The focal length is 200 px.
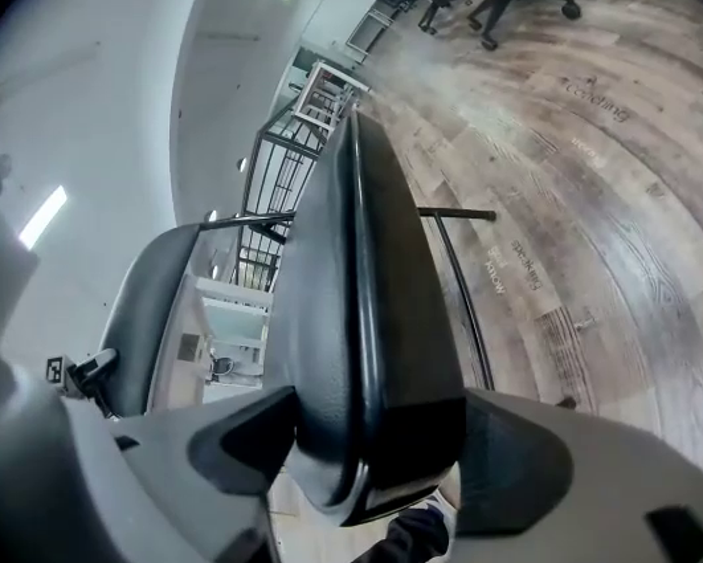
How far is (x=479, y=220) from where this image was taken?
0.470 metres

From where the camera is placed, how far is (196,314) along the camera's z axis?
0.822 meters

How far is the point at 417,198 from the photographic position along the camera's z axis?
0.737 m

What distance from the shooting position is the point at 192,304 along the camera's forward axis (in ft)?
2.398
